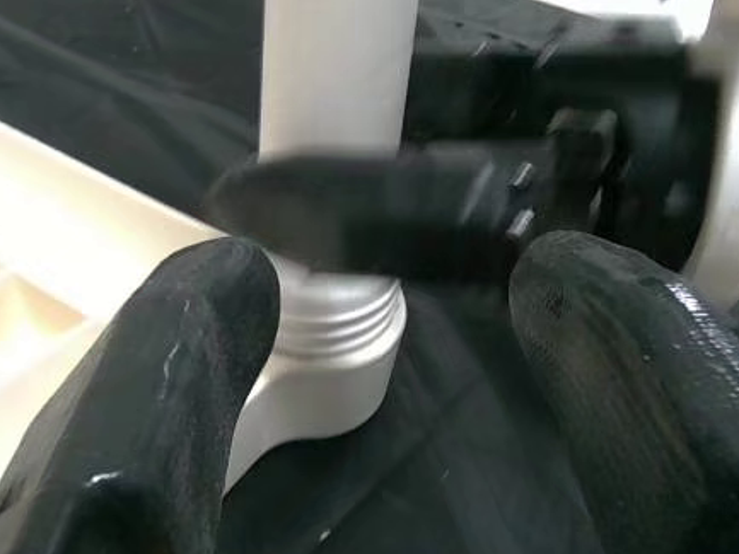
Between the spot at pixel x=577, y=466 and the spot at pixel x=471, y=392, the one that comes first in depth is the spot at pixel x=577, y=466.
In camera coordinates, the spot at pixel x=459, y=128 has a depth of 17.1 cm.
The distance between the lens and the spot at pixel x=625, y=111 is 13.5 cm.
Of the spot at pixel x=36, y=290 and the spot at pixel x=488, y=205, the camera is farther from the spot at pixel x=36, y=290.
